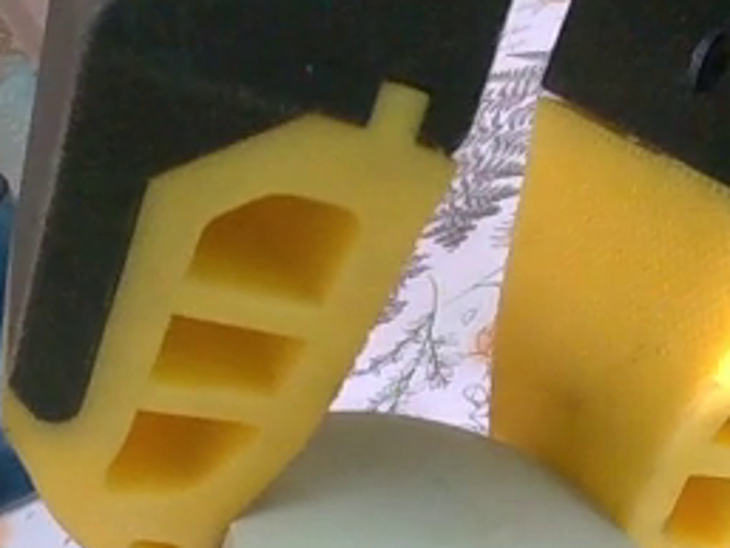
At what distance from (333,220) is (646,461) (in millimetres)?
44

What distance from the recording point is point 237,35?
67 millimetres

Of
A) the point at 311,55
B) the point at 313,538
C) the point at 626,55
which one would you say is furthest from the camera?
the point at 626,55

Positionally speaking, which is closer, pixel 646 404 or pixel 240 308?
pixel 240 308

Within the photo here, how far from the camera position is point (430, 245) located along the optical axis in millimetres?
397

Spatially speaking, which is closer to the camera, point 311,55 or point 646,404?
point 311,55

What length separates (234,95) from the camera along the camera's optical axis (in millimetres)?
69

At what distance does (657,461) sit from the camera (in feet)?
0.337

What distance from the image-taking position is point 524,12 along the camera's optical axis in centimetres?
54.8

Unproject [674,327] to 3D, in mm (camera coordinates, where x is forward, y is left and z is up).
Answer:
(104, -29, -5)

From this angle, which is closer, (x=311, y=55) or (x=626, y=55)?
(x=311, y=55)

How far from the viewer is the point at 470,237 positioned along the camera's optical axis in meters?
0.389

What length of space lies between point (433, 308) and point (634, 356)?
0.826 ft

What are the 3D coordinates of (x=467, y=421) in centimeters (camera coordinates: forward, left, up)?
(30.4, -2.8, -4.1)

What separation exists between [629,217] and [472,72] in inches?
1.83

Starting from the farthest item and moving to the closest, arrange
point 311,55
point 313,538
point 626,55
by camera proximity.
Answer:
point 626,55 > point 313,538 > point 311,55

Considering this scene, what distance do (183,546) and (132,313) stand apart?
29 millimetres

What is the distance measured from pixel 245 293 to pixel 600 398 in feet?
0.155

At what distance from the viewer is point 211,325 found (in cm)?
8.8

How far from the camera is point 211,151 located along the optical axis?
7.2 cm

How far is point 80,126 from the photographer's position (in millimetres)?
69

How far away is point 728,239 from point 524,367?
35mm

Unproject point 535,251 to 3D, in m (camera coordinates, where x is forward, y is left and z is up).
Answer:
(0.130, -0.020, 0.003)
